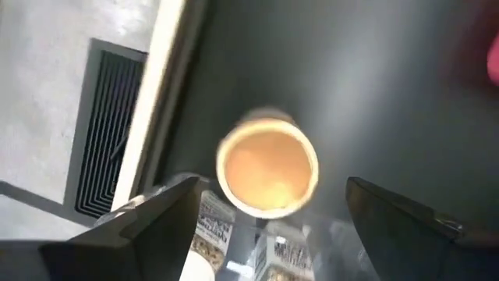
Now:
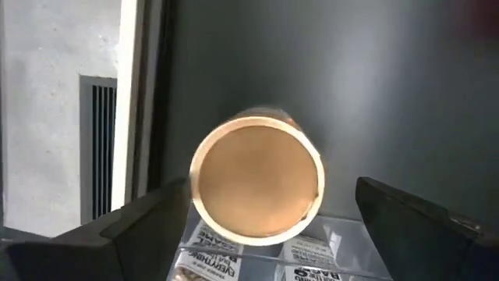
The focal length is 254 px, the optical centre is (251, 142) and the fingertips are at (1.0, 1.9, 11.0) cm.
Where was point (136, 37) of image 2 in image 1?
[178, 25]
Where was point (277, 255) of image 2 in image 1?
[263, 227]
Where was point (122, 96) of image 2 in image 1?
[150, 81]
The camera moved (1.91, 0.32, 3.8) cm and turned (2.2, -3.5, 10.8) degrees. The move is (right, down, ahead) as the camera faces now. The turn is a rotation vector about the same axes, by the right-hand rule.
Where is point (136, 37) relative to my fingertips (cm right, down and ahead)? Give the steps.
Match in image 1: (178, 25)
Lens distortion: small
With the camera's turn undone = (178, 25) rotated by (-2.2, 3.5, -10.8) degrees = (177, 52)
Disparity in x = 177 - 136 = 41 px
Pixels from centre = 177 - 251 = -74 px
Depth = (focal length * move right - pixels from centre * move ahead) / disparity = (254 * 1.91 - (-74) * 3.8) / 41 = (485.14 - (-281.2)) / 41 = 766.34 / 41 = 18.7 cm
Right of the camera ~ -8.6 cm
Down from the camera ~ -7.9 cm
From the fingertips = (right, down, depth) - fingertips = (-8.6, -7.9, 18.7) - (1.0, 1.9, 11.0) = (-9.6, -9.8, 7.7) cm
Between the fingers? no
